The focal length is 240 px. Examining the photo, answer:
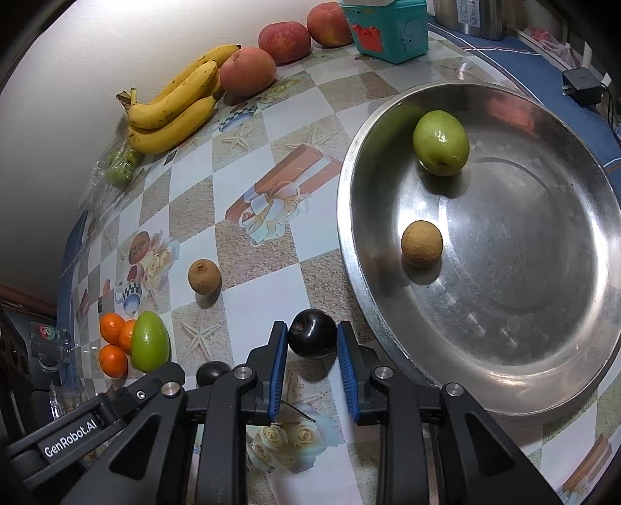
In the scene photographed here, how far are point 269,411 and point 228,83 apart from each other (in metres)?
0.313

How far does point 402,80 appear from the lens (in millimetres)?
169

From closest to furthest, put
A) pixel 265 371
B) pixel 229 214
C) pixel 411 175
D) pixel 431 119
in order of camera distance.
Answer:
pixel 265 371 < pixel 431 119 < pixel 411 175 < pixel 229 214

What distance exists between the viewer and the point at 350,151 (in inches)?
5.05

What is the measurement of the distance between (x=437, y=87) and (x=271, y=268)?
185 millimetres

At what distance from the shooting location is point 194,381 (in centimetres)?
16.3

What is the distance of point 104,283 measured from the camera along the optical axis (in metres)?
0.258

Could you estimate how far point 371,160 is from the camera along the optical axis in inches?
5.19

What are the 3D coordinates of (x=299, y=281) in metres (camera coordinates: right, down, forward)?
(-0.006, 0.009, 0.153)

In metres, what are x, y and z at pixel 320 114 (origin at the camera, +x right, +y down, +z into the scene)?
(0.011, -0.139, 0.185)

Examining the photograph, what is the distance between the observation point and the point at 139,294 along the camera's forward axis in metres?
0.213

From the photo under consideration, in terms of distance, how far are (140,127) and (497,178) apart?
1.384 feet

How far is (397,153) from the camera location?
0.140 m

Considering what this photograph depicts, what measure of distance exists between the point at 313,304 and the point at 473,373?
0.106 m

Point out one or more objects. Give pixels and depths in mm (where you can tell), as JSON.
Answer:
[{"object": "green fruit", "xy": [441, 144], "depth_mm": 111}, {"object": "dark plum", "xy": [312, 337], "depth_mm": 117}, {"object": "steel plate", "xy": [345, 218], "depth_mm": 119}, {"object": "teal box", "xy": [392, 31]}]

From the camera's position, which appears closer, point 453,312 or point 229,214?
point 453,312

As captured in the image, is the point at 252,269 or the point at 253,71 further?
the point at 253,71

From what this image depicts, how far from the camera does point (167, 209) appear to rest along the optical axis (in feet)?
0.743
